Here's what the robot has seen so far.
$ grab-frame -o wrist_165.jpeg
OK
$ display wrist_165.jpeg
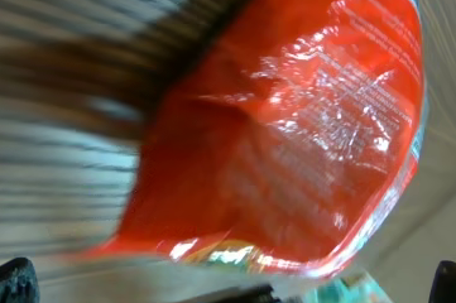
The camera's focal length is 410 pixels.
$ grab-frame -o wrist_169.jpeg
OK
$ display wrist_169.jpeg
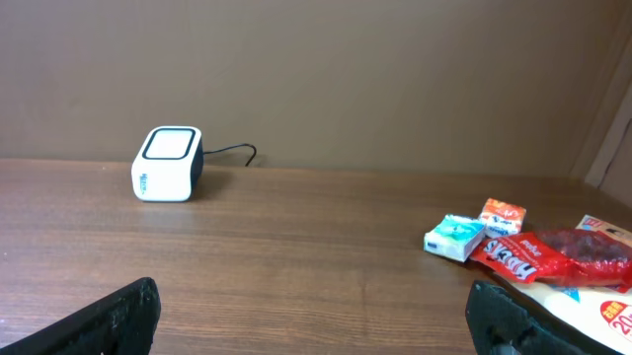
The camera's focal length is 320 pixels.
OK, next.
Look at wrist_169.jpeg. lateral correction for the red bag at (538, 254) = right: 239 mm
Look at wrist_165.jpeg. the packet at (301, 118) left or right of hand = right
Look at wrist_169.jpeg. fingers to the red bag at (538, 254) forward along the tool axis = 203 mm
